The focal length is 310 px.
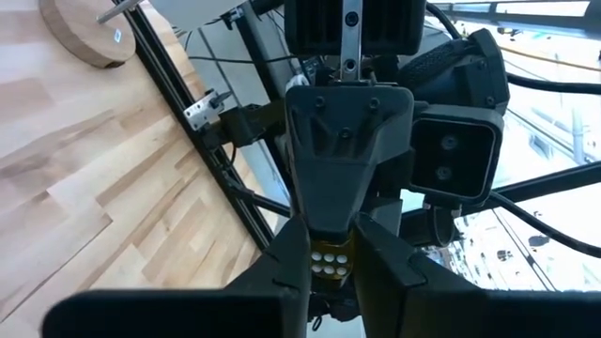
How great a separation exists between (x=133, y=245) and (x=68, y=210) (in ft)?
0.36

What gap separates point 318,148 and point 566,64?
4.24 meters

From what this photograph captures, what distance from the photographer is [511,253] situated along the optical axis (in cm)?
379.9

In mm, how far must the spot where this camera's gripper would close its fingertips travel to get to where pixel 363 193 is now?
17

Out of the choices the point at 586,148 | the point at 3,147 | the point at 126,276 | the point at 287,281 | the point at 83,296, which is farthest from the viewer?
the point at 586,148

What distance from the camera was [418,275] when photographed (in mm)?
63

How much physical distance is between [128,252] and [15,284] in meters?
0.14

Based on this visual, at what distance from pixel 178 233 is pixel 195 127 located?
9.89 inches

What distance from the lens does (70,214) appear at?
1.326ft

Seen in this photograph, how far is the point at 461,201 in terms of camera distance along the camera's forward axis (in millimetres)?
171

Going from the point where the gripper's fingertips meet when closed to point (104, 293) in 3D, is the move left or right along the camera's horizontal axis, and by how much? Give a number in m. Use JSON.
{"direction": "left", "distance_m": 0.033}

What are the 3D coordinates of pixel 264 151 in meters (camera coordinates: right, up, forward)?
(-0.139, 0.072, 1.089)

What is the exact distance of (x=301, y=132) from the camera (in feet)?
0.43

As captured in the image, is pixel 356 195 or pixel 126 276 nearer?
pixel 356 195

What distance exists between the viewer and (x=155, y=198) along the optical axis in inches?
21.67

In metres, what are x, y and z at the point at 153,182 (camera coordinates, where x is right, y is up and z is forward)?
(-0.275, -0.020, 0.558)

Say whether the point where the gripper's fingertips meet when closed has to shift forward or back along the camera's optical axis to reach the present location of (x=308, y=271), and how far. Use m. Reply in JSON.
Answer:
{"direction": "back", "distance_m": 0.037}

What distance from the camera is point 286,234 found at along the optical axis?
0.09m

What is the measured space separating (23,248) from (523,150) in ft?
15.29

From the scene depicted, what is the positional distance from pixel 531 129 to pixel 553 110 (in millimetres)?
356

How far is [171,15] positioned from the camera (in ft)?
1.46

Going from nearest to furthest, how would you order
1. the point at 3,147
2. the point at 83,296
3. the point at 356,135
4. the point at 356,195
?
the point at 83,296 → the point at 356,195 → the point at 356,135 → the point at 3,147

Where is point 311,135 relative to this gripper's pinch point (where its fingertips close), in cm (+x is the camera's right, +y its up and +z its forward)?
(-0.7, 3.5, 2.2)

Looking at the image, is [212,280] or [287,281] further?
[212,280]

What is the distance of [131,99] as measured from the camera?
0.57m

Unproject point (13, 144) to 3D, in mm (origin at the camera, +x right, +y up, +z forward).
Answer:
(-355, 34, 369)

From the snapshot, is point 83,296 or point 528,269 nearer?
point 83,296
